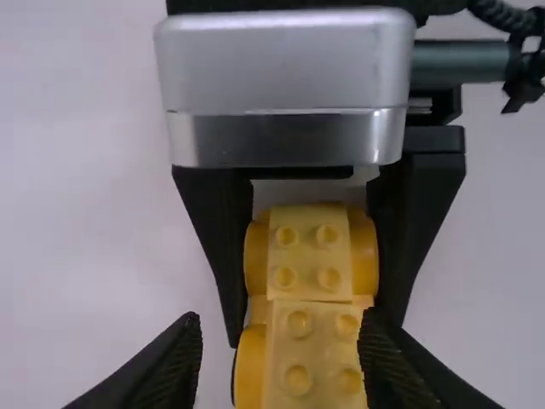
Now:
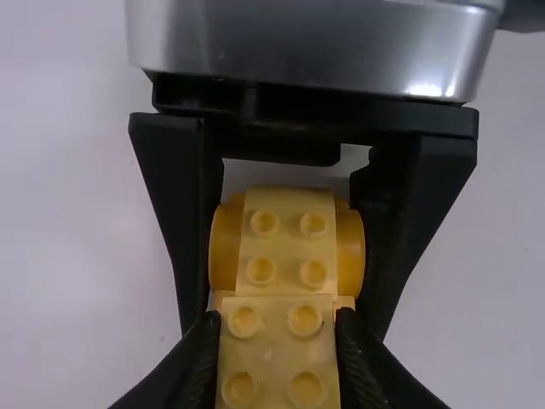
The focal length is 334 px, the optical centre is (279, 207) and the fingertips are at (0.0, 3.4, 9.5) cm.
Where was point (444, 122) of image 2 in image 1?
[433, 141]
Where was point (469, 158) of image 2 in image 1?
[458, 169]
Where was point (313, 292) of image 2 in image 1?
[332, 294]
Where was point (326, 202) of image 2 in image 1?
[339, 214]
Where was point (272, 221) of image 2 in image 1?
[292, 235]
